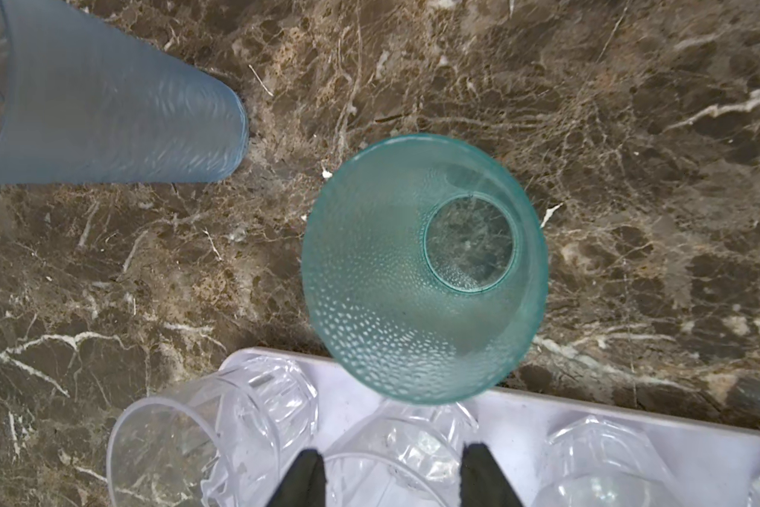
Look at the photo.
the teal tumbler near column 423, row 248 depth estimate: 24cm
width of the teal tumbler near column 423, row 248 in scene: 8cm
